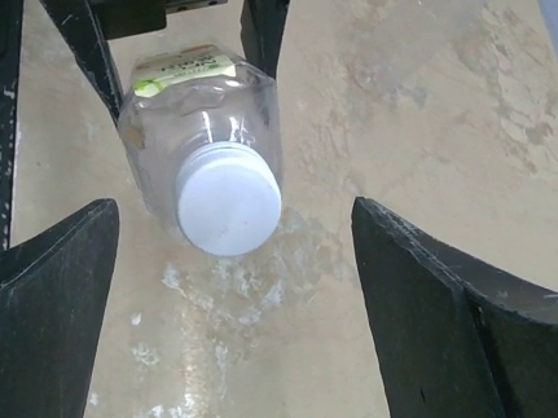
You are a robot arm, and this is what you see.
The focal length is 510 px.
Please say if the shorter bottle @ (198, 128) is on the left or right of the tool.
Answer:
The shorter bottle @ (198, 128) lies to the gripper's left.
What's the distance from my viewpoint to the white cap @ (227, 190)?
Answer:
Along the camera's viewing axis, the white cap @ (227, 190) is 18.1cm out.
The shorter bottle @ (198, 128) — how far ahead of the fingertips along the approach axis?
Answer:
Projected onto the approach axis, the distance from the fingertips to the shorter bottle @ (198, 128) comes to 6.6cm.
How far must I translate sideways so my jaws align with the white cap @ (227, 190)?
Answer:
The horizontal offset in the image from the tool tip to the white cap @ (227, 190) is 0.3cm left.
